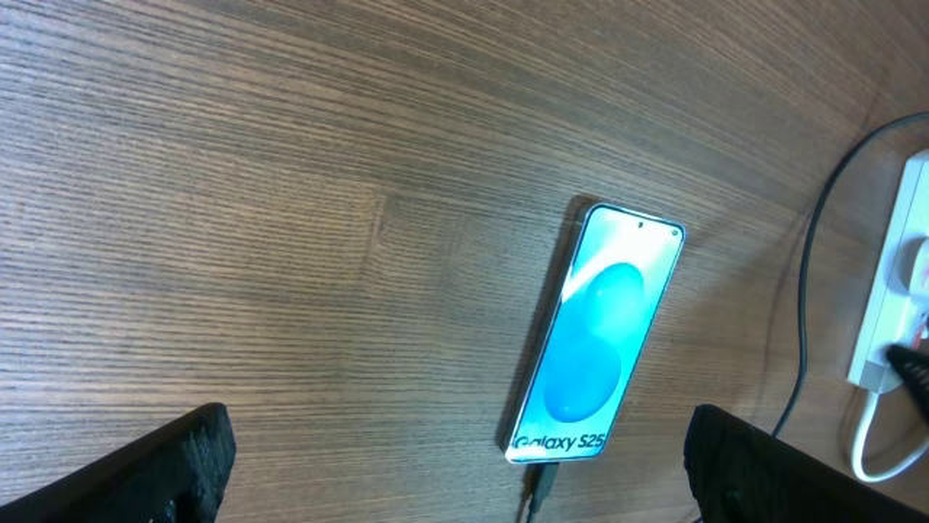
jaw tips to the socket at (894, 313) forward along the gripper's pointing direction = 24.7 centimetres
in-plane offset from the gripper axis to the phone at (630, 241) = right by 8.3 centimetres; down by 2.1 centimetres
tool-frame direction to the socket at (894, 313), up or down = down
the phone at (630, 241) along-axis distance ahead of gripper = 14.5 centimetres
